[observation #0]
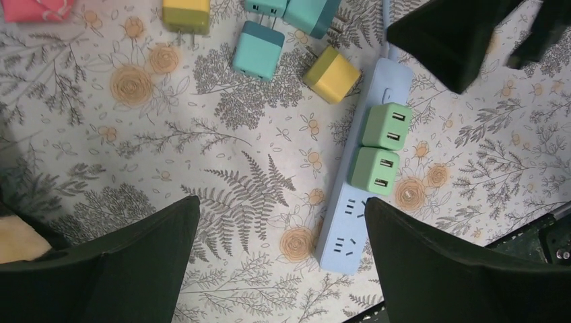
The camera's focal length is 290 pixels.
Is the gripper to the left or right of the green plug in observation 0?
left

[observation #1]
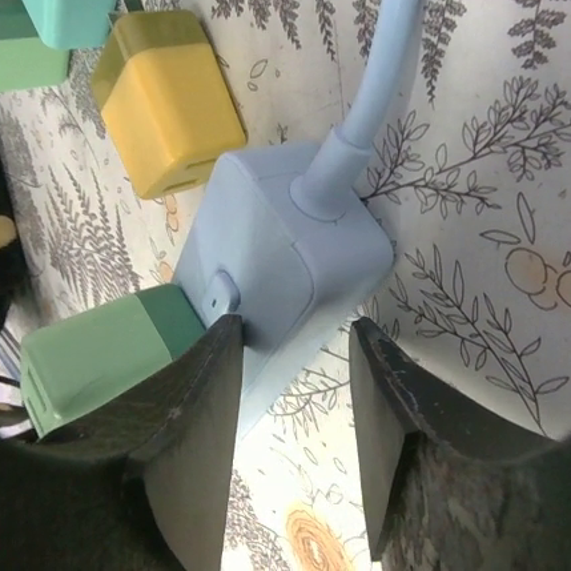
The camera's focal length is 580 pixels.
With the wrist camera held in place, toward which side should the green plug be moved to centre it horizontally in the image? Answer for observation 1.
right

